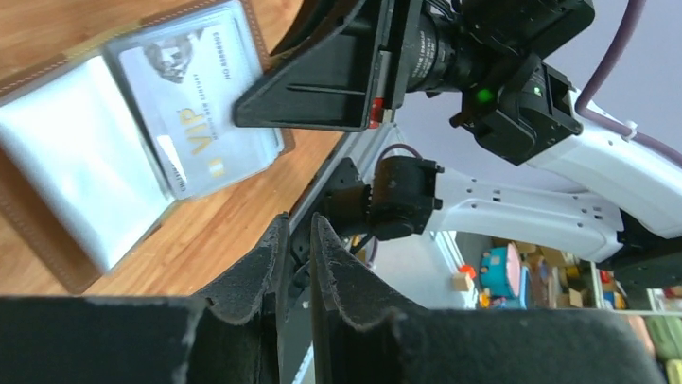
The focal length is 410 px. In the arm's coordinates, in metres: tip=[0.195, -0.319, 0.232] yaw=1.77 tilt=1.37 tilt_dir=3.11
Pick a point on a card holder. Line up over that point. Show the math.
Card holder: at (39, 182)
Where the gripper would land: (60, 275)
Offset right in the image ≈ -0.061 m
Offset up in the image ≈ 0.020 m
Image right, in the arm's axes = (cos(yaw), sin(yaw)) = (cos(1.77), sin(1.77)) = (-0.198, 0.980)
Image up, in the arm's axes = (-sin(yaw), cos(yaw)) = (-0.980, -0.198)
Move = offset right × image right + offset up × image up = -0.061 × (-0.198, 0.980) + 0.020 × (-0.980, -0.198) = (-0.008, -0.064) m
New position = tip + move = (0.195, -0.319) + (-0.008, -0.064) = (0.187, -0.383) m
Length of the move = √((-0.008)² + (-0.064)²) = 0.064 m
Lined up before moving (within 0.02 m)? 0.064 ≥ 0.02, so no
